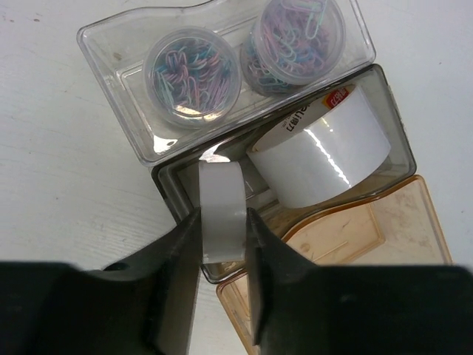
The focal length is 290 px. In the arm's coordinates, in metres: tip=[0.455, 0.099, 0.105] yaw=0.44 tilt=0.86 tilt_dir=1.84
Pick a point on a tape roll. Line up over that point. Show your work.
Tape roll: pixel (322, 151)
Where the gripper would land: (224, 214)
Gap right in the image ≈ 0.056 m
Gap up in the image ≈ 0.034 m
Image right, in the arm's axes = (cos(yaw), sin(yaw)) = (cos(0.44), sin(0.44)) = (0.905, 0.426)
Image up, in the arm's axes = (-sin(yaw), cos(yaw)) = (-0.426, 0.905)
Move = gap right * image right + gap up * image up = 0.056 * (0.905, 0.426) + 0.034 * (-0.426, 0.905) = (0.036, 0.055) m
Target = tip + move = (0.455, 0.099) + (0.036, 0.055) = (0.491, 0.154) m
Length of the move = sqrt(0.036^2 + 0.055^2) = 0.066 m
Lined up before moving (within 0.02 m)? 0.066 >= 0.02, so no
